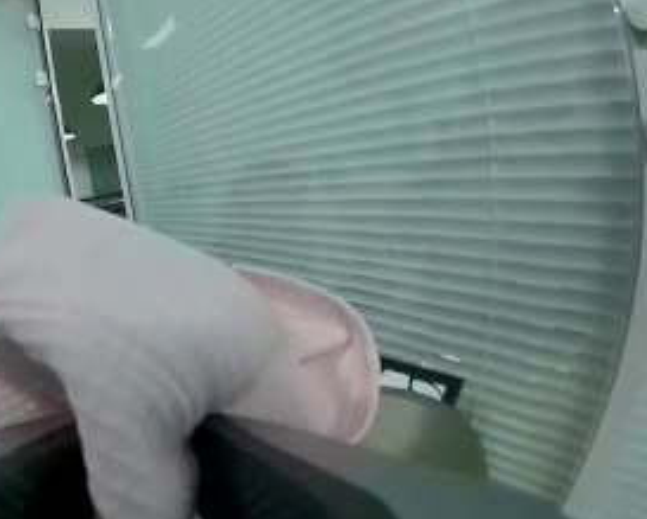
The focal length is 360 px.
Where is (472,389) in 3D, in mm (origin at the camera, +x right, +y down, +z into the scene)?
(216, 177, 523)

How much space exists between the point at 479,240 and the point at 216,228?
536 mm

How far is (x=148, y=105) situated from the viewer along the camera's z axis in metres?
0.826

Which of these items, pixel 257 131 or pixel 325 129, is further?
pixel 257 131

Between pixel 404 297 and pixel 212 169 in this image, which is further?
pixel 212 169

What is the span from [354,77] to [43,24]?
2.090 metres

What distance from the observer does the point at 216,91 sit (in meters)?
0.670

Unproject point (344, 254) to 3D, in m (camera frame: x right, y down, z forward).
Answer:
(0.034, -0.007, 0.606)

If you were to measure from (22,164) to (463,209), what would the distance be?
2011 mm

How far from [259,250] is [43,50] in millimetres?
1922

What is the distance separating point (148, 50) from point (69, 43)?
162.8cm

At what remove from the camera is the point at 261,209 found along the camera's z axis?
0.689 m

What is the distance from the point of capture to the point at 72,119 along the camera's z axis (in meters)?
1.697

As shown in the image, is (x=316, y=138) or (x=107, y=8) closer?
(x=316, y=138)

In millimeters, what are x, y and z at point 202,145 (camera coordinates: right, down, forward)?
(-254, -257, 746)

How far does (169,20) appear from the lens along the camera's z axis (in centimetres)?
68.2

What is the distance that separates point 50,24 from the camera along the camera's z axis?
1444mm

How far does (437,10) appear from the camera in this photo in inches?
16.23

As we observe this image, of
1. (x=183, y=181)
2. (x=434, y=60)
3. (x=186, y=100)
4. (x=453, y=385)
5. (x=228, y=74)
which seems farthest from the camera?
(x=183, y=181)

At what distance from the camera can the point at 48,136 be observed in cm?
148.6

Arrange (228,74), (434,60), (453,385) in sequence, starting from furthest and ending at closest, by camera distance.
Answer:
1. (228,74)
2. (453,385)
3. (434,60)

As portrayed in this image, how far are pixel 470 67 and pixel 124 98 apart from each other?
3.035 ft

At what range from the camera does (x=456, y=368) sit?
531mm
